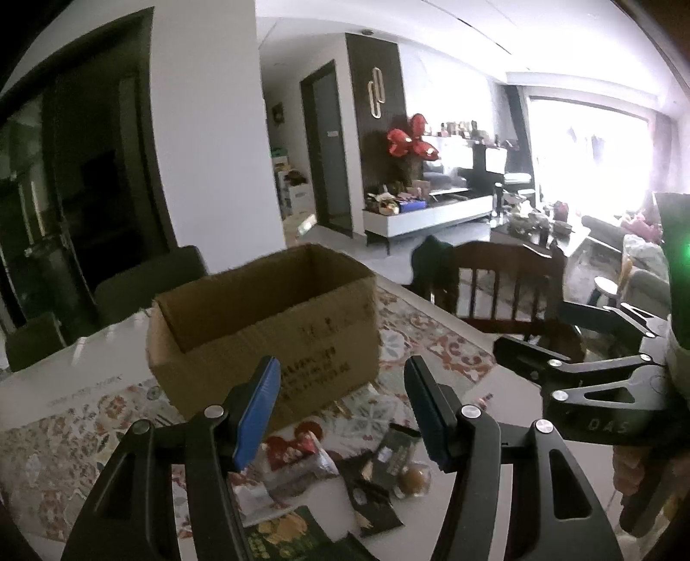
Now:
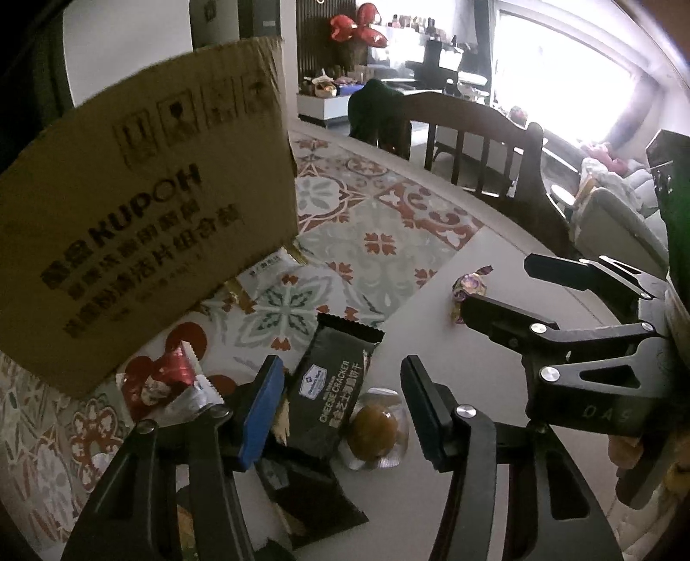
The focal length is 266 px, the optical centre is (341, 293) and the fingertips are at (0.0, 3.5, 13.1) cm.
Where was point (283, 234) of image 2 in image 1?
[370, 376]
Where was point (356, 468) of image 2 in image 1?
[401, 498]
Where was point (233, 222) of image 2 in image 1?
[346, 371]
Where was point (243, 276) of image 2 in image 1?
[346, 398]
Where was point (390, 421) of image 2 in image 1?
[421, 476]
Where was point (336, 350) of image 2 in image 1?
[397, 440]
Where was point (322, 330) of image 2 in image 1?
[390, 431]
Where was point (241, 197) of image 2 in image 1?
[352, 359]
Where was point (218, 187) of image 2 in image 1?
[342, 355]
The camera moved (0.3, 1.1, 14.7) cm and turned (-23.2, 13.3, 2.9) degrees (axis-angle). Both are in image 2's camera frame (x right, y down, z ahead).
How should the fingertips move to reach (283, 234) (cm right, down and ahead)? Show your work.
In image 1: (370, 376)
Lens distortion: too large to triangulate
Estimated depth ≈ 18.8 cm
Right of the camera ≈ -4.3 cm
Down from the camera ≈ -4.3 cm
From the fingertips = (right, down, depth) - fingertips = (-4.3, -4.3, 18.8) - (0.0, 3.5, 13.1) = (-4.3, -7.8, 5.7) cm
Is that point where the fingertips would close? no
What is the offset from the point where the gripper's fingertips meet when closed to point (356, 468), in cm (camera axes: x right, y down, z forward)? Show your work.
In image 1: (401, 498)
Lens distortion: too large to triangulate
Estimated depth ≈ 11.1 cm
Right of the camera ≈ 0.7 cm
Down from the camera ≈ 8.7 cm
From the fingertips = (right, down, depth) - fingertips = (0.7, 8.7, 11.1) - (0.0, 3.5, 13.1) = (0.7, 5.2, -2.0) cm
Is that point where the fingertips would close? no
